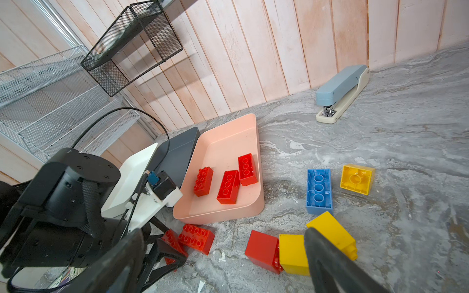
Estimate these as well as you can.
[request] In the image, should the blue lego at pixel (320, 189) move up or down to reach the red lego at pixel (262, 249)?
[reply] Down
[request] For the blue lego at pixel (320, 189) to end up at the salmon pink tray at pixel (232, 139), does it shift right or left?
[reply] Left
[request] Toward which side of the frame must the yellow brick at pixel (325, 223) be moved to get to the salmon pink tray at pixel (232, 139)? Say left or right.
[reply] Left
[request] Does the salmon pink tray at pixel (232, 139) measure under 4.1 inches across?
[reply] No
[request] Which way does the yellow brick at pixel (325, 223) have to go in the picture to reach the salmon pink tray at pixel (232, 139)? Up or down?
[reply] Up
